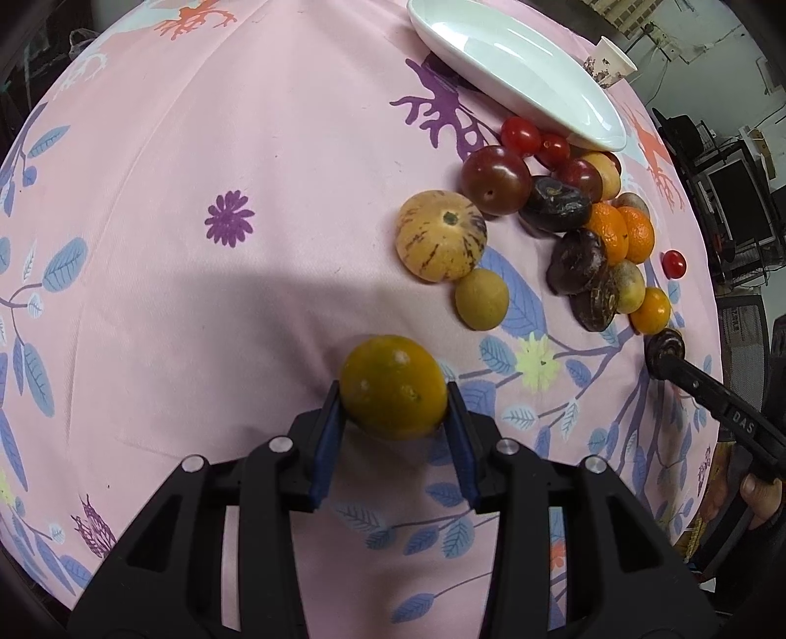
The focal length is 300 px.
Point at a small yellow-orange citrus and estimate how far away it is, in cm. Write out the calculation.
Position in the image: (393, 386)
Edges: (340, 387), (446, 387)
Size in pixels = 446 - 340 = 106 px
Real size ≈ 3.7 cm
Distance = focal length · real size / size in pixels = 300 · 3.7 / 106 = 10.5 cm
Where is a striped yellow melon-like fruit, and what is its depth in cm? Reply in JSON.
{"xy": [440, 235], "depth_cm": 11.7}
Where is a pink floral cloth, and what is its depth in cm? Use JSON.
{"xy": [245, 294], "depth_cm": 11.8}
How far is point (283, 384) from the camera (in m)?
0.116
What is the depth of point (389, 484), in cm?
11.9
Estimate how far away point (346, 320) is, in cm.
13.0
